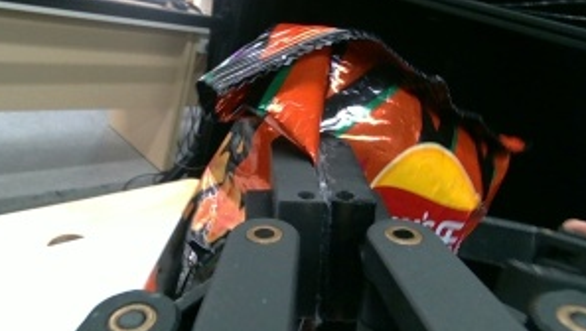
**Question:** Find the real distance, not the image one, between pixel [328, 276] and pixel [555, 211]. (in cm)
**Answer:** Roughly 111.0 centimeters.

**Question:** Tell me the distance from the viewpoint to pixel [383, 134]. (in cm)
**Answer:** The depth is 13.9 centimeters.

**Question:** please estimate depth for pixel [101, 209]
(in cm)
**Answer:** It's roughly 53.5 centimeters from the lens.

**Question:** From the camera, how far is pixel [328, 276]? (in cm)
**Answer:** Its depth is about 8.8 centimeters.

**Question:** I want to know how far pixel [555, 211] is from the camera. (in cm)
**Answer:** Approximately 102.2 centimeters.

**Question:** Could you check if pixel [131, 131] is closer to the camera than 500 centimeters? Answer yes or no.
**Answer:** yes

